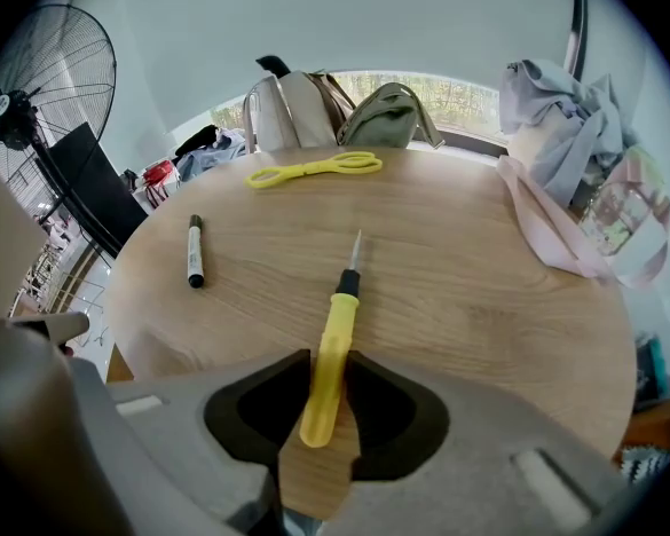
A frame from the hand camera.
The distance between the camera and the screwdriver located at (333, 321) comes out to 11.4 centimetres.
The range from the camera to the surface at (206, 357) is 11.5 centimetres.
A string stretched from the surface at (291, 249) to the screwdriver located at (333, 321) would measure 9.1 centimetres.
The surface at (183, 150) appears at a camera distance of 49.9 centimetres.
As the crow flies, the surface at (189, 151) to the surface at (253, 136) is 39.7 centimetres.
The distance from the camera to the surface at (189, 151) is 50.5 centimetres.
